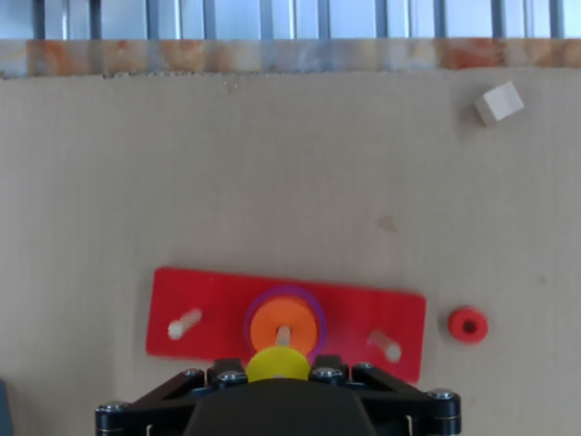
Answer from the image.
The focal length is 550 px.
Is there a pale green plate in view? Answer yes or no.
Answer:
No
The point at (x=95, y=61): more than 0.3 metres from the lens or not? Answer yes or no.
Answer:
Yes
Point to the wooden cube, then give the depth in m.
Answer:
(x=499, y=104), 0.35 metres
